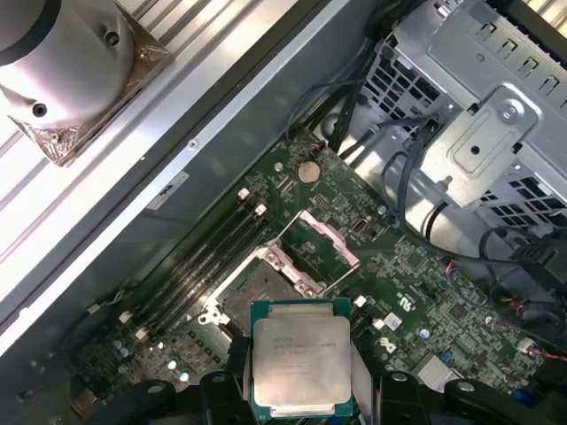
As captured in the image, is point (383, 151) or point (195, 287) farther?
point (383, 151)

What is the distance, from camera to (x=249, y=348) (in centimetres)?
14.5

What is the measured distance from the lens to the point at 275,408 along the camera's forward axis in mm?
152

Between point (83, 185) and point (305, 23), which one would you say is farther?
point (83, 185)

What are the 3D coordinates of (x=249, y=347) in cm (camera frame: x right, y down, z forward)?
(-1.3, 5.4, 14.5)

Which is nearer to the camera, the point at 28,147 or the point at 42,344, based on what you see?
the point at 42,344

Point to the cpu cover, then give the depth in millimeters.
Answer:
(334,236), 314 millimeters

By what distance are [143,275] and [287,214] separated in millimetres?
141

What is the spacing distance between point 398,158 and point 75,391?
0.349 m

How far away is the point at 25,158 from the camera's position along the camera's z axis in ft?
1.144

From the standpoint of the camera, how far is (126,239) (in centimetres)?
21.5

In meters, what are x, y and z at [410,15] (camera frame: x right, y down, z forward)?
(0.091, -0.142, 0.246)

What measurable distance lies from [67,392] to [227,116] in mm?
243

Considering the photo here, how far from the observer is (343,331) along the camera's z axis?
15.3 cm

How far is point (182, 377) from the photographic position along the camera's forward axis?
0.302 metres

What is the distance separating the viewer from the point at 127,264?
0.858 ft

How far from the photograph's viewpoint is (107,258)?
218 mm

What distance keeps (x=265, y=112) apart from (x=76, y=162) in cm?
22.6
